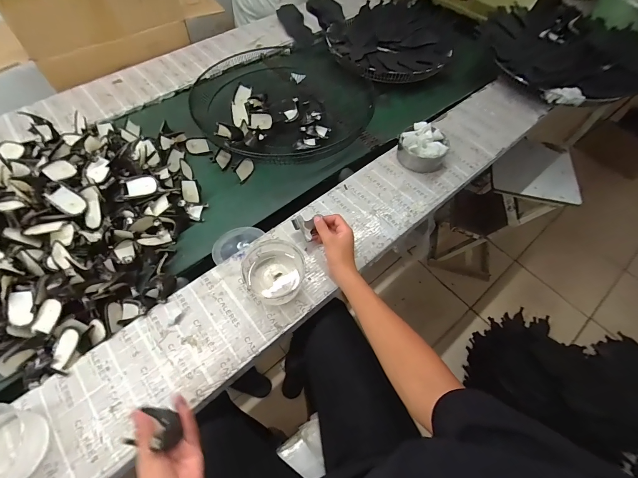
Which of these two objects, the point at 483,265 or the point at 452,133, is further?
the point at 483,265

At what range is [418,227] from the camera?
1.30 meters

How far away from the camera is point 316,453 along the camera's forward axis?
61.5 cm

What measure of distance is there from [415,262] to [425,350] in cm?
123.5

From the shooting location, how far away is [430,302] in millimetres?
1629

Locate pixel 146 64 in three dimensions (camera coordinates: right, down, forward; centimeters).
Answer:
(-57.1, -57.8, 101.7)

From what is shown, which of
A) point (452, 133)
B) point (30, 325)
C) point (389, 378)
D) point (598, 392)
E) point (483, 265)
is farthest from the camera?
point (483, 265)

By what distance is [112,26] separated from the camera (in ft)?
2.96

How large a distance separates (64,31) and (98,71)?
0.393 feet

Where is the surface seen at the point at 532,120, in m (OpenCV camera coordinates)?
(0.631, -0.351, 0.909)

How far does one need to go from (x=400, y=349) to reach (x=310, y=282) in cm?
23.0

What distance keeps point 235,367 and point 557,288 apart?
5.636 ft

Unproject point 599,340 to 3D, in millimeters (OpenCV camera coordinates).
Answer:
(1253, 453, 1371)

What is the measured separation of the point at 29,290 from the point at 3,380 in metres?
0.15

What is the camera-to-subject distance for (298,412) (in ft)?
4.21

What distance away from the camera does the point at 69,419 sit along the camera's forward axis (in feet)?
1.61

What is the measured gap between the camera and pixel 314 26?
3.828ft

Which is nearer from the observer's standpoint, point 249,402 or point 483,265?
point 249,402

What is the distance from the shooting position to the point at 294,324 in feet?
1.92

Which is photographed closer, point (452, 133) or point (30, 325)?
point (30, 325)

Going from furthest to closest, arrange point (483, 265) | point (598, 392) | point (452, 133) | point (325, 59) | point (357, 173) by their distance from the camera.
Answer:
point (483, 265) > point (598, 392) > point (325, 59) > point (452, 133) > point (357, 173)

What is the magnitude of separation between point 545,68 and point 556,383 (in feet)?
3.58

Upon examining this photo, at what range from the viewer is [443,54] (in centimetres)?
113.9
